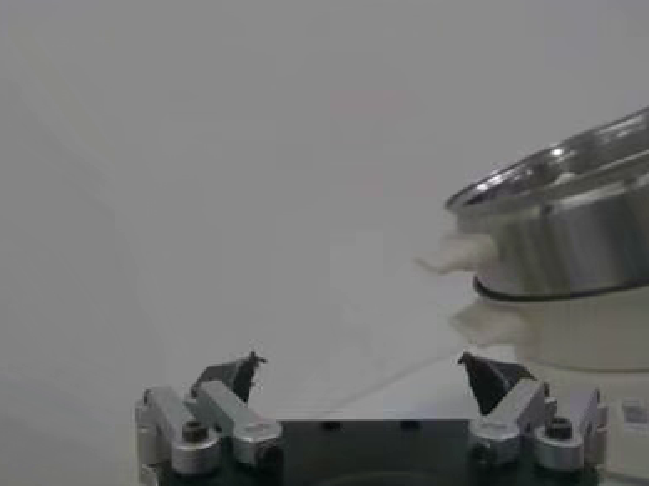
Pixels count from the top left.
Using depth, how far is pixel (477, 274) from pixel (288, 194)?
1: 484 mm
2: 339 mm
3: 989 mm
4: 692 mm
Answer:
2: 339 mm
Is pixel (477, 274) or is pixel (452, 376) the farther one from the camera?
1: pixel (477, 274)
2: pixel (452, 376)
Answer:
2: pixel (452, 376)
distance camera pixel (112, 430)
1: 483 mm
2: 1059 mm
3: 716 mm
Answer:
3: 716 mm
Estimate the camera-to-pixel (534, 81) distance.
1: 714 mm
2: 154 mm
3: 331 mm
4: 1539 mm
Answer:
1: 714 mm
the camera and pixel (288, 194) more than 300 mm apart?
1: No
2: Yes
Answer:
2: Yes
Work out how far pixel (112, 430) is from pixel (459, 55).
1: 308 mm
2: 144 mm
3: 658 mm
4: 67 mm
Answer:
3: 658 mm
